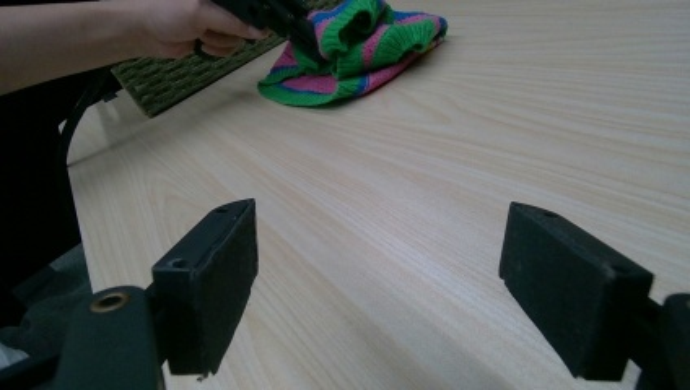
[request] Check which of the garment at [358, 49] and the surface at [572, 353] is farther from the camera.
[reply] the garment at [358, 49]
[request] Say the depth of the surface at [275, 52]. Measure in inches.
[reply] ~18.6 inches
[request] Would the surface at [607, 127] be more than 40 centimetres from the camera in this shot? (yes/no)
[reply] no
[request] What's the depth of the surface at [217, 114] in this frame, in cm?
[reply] ~37.8 centimetres
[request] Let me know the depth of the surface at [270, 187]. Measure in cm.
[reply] ~24.4 centimetres
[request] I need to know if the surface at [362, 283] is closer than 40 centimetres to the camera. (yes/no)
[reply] yes
